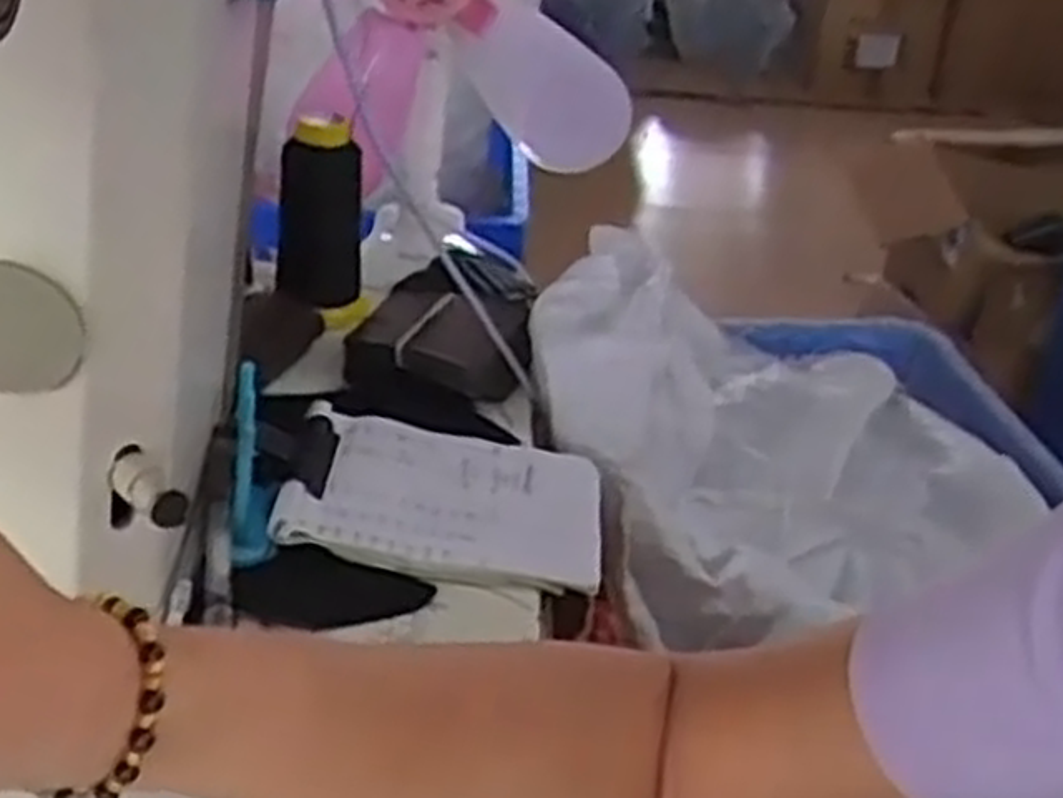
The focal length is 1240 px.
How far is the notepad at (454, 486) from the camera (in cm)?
58.5
